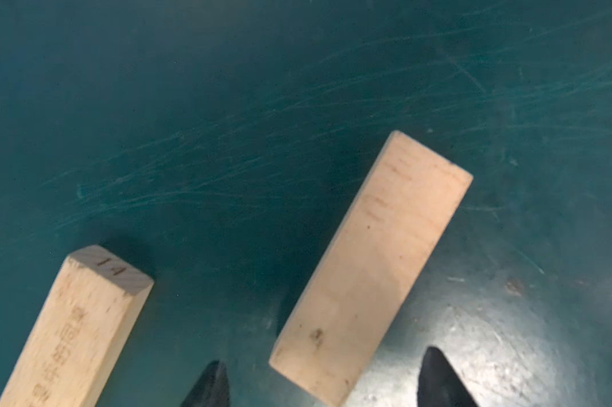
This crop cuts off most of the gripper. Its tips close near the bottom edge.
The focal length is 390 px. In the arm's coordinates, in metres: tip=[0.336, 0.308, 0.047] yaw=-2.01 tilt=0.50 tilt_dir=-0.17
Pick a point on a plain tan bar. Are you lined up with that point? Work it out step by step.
Plain tan bar: pixel (372, 265)
Where the gripper would land: (310, 344)
Offset right in the image ≈ 0.018 m
Offset up in the image ≈ 0.022 m
Image right, in the arm's axes = (cos(yaw), sin(yaw)) = (cos(-2.01), sin(-2.01)) = (-0.425, -0.905)
Image up, in the arm's axes = (-sin(yaw), cos(yaw)) = (0.905, -0.425)
Move = offset right * image right + offset up * image up = 0.018 * (-0.425, -0.905) + 0.022 * (0.905, -0.425) = (0.012, -0.026) m
Target = tip + move = (0.336, 0.308) + (0.012, -0.026) = (0.348, 0.282) m
Distance to move = sqrt(0.012^2 + (-0.026)^2) = 0.029 m
Lined up (within 0.02 m)? 0.029 >= 0.02, so no
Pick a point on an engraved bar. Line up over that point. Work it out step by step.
Engraved bar: pixel (62, 380)
Where the gripper would land: (310, 344)
Offset right in the image ≈ -0.078 m
Offset up in the image ≈ -0.013 m
Image right, in the arm's axes = (cos(yaw), sin(yaw)) = (cos(-2.01), sin(-2.01)) = (-0.425, -0.905)
Image up, in the arm's axes = (-sin(yaw), cos(yaw)) = (0.905, -0.425)
Move = offset right * image right + offset up * image up = -0.078 * (-0.425, -0.905) + (-0.013) * (0.905, -0.425) = (0.021, 0.076) m
Target = tip + move = (0.336, 0.308) + (0.021, 0.076) = (0.357, 0.384) m
Distance to move = sqrt(0.021^2 + 0.076^2) = 0.079 m
Lined up already (within 0.02 m)? 0.079 >= 0.02, so no
